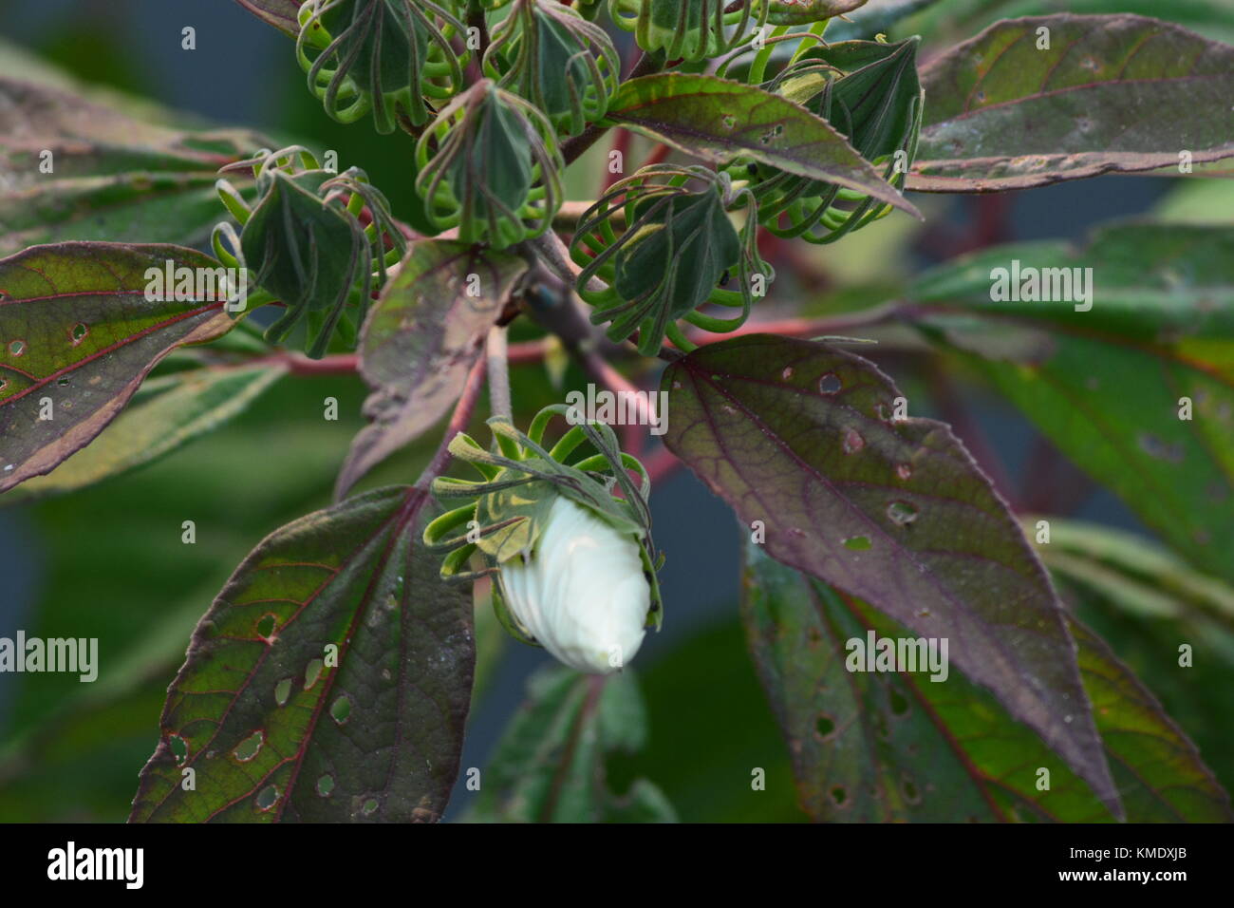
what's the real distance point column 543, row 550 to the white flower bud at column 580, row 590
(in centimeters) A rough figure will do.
1 cm
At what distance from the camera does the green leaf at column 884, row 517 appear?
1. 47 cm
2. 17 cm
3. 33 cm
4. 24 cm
3
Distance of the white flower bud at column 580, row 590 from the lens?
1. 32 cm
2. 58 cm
1
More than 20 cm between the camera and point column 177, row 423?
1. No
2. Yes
2
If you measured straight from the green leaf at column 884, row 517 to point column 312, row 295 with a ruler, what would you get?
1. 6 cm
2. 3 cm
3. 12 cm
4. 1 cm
3
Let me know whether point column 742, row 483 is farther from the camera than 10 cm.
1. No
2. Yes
2
